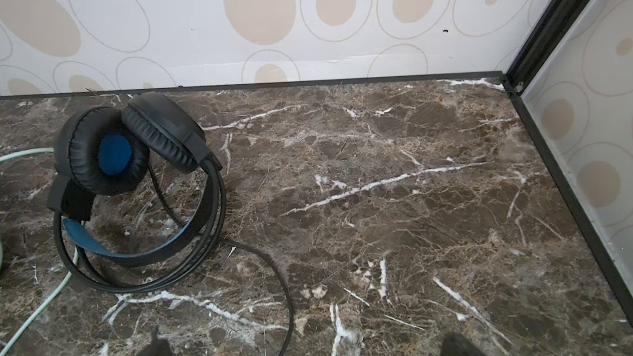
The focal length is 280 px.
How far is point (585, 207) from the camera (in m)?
0.38
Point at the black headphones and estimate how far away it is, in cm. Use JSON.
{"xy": [107, 139], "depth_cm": 32.3}
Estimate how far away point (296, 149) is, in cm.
39.5
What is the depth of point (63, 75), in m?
0.48
